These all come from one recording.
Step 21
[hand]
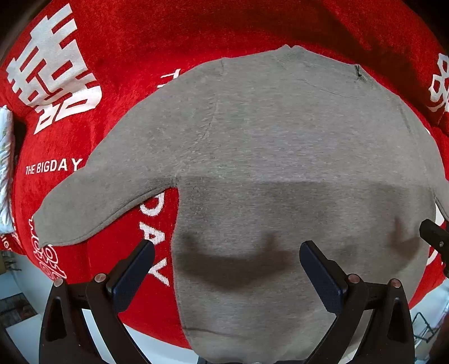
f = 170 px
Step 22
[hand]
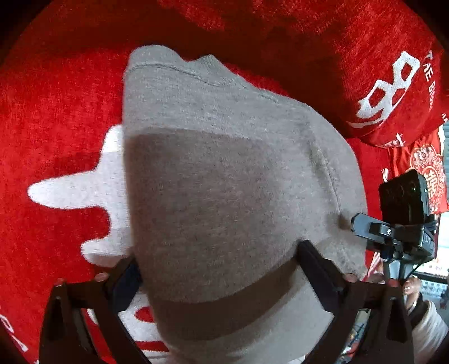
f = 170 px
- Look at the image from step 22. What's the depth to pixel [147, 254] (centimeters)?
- 8.0 cm.
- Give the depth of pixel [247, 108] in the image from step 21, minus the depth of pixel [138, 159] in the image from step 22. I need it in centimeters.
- 8.0 cm.
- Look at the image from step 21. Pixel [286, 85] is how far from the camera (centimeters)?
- 16.6 cm.
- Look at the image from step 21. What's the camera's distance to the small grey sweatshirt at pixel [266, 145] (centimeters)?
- 16.1 cm.
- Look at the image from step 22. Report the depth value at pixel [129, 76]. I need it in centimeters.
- 8.2 cm.
